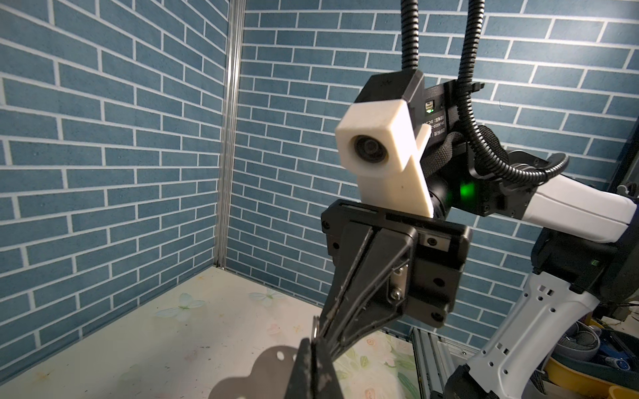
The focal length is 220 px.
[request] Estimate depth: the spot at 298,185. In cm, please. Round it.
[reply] Looks like 74 cm.
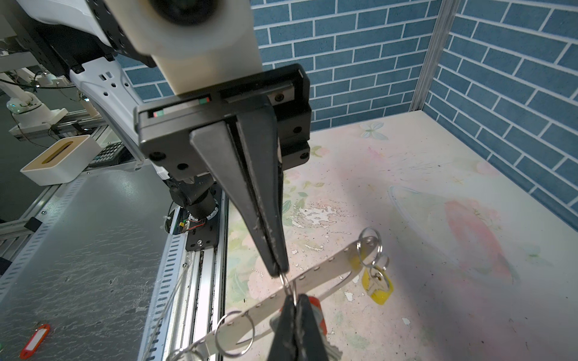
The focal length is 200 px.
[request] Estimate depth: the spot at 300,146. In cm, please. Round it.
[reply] Looks like 15 cm.
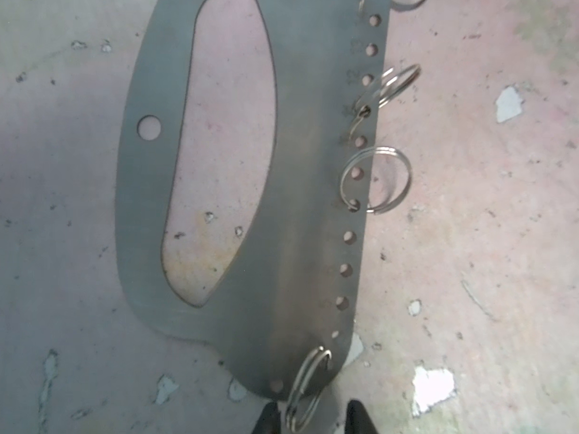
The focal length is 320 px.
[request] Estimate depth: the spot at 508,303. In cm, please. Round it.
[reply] Looks like 10 cm.
